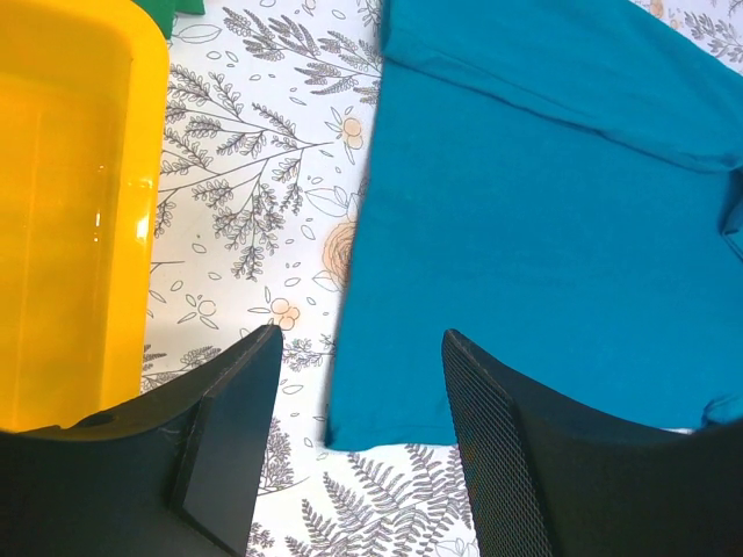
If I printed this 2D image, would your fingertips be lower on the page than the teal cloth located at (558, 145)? Yes.
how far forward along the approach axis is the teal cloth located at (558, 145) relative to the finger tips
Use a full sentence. Measured along the approach axis, the fingertips are short of the teal cloth located at (558, 145) by 200 mm.
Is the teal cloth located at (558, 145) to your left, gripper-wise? No.
